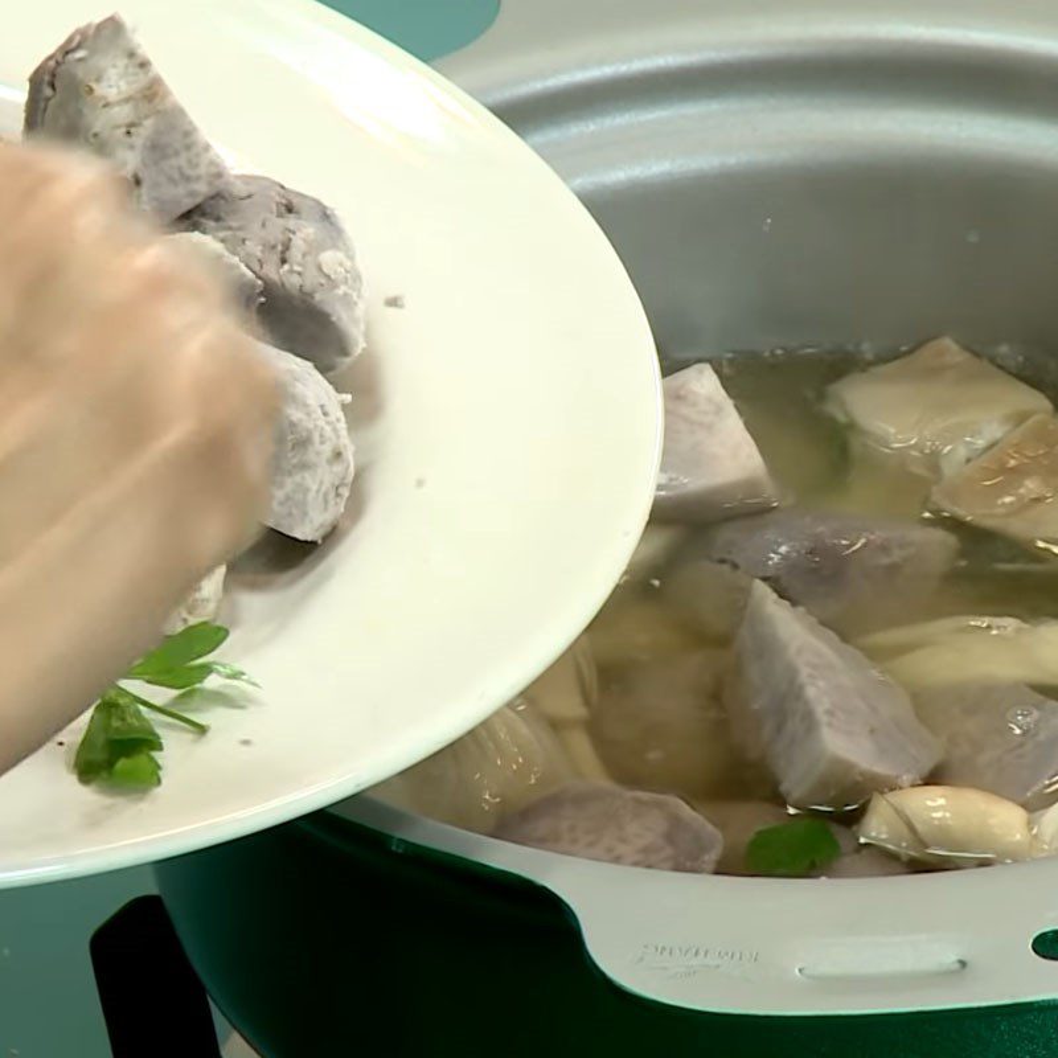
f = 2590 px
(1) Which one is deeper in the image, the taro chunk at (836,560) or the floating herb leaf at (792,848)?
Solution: The more distant is the taro chunk.
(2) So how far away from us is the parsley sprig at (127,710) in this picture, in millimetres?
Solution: It's about 424 millimetres away.
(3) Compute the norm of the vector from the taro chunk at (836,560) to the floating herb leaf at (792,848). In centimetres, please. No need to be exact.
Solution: 12 centimetres
